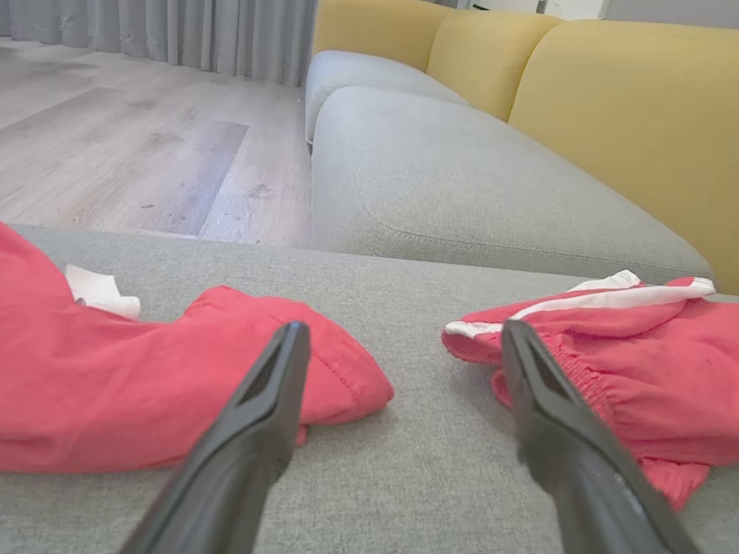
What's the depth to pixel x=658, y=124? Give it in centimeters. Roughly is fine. Roughly 91 cm from the viewpoint.
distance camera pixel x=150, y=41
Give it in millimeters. 3172 mm.
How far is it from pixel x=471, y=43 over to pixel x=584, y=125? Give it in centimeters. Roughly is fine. It's about 99 cm.
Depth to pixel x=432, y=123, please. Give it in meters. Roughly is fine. It's 1.03 m away.
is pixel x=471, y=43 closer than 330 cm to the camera Yep
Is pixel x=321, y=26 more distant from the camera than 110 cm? Yep
